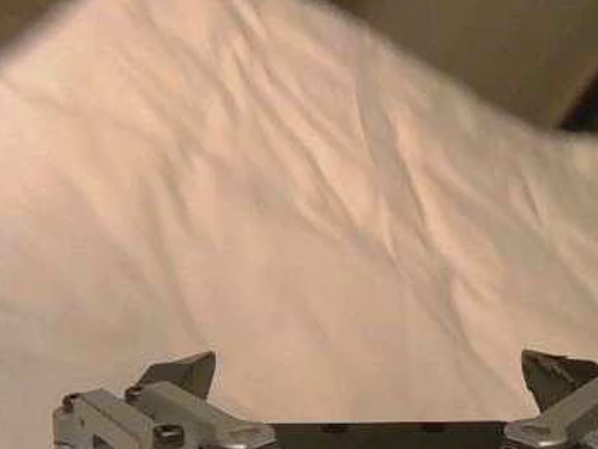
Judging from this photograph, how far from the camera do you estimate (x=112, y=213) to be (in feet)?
1.761

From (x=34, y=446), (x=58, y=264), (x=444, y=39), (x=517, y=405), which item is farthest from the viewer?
(x=444, y=39)

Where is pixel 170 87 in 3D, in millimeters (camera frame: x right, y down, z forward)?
(-148, -159, 780)

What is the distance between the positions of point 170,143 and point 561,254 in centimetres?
64.1

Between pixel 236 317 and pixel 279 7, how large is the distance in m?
0.983

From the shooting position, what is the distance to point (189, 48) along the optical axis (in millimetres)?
927

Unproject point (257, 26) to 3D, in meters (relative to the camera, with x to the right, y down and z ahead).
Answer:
(-0.073, -0.351, 1.181)

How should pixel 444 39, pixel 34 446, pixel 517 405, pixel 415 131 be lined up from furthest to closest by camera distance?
pixel 444 39 > pixel 415 131 > pixel 517 405 > pixel 34 446

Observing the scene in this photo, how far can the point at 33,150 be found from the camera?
0.554m

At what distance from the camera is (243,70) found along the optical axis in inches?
37.87

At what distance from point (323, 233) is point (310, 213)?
0.034 m

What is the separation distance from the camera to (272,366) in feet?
1.635

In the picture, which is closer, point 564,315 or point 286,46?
point 564,315

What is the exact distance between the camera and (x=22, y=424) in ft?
1.186

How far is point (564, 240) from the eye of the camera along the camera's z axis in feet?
3.500

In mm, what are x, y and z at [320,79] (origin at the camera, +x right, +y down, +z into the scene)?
(35, -238, 1087)

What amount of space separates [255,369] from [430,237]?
38.8 cm

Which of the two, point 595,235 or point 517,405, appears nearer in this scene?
point 517,405

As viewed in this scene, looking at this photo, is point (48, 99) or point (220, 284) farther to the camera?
point (48, 99)

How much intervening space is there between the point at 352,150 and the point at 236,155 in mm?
223

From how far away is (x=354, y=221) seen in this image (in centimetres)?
73.4

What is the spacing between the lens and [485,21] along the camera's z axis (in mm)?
3487

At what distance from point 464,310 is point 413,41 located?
3064 mm
